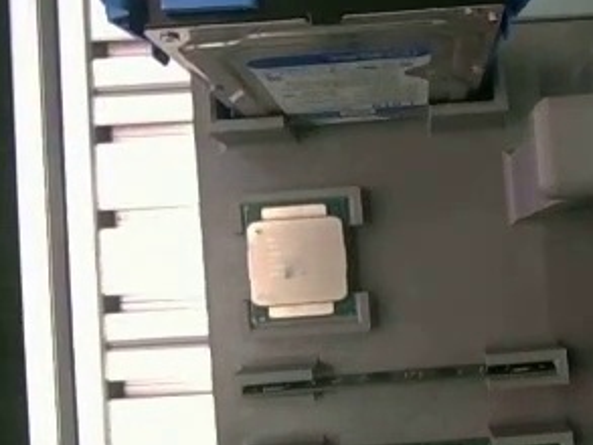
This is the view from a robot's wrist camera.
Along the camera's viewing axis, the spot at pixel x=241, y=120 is 13 inches out.
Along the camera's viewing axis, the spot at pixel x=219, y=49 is 10 inches out.
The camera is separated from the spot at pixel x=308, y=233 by 14 inches.
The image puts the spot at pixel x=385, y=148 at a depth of 14 inches.
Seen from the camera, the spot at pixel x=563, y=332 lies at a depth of 14 inches.
